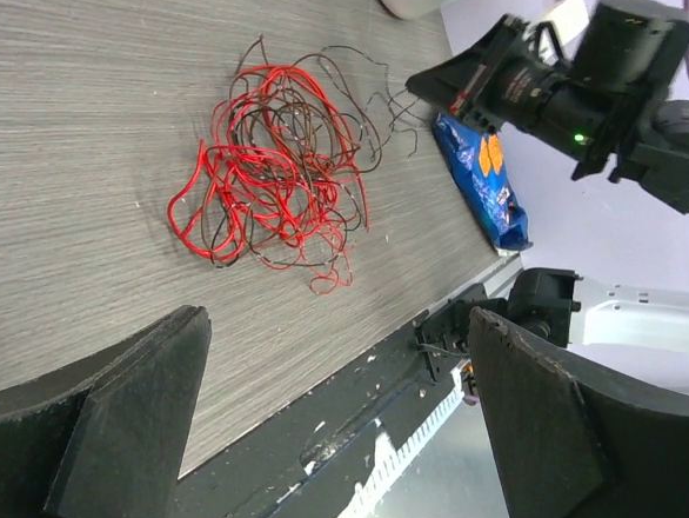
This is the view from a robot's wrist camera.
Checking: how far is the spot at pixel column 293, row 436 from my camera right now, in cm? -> 36.1 centimeters.
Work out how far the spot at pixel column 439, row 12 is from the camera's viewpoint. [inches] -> 30.0 inches.
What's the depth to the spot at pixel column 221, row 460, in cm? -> 31.0 centimeters.
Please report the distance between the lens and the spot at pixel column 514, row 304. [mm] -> 511 millimeters.
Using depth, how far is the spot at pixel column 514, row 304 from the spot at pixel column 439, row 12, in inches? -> 20.6 inches.
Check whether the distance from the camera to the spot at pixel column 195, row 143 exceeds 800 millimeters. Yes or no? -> No.
